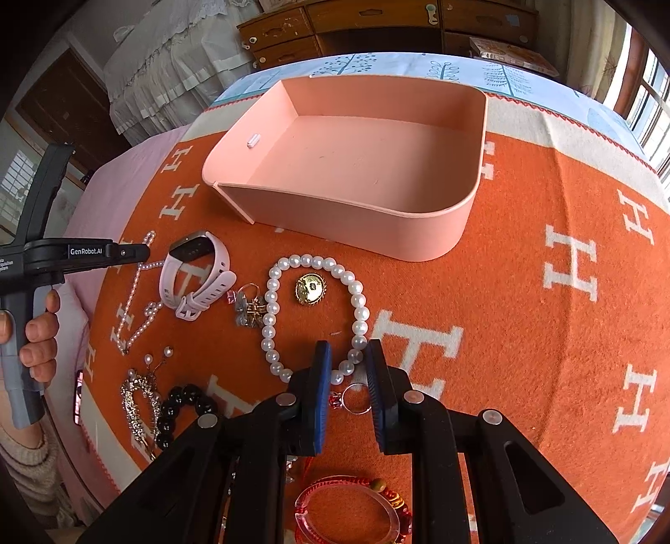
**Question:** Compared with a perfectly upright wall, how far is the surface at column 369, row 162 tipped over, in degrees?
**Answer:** 90

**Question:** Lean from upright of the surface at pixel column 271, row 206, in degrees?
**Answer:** 0

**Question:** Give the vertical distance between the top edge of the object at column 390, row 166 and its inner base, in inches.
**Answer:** 1.7

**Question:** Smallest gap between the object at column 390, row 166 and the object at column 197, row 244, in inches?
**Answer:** 0.9

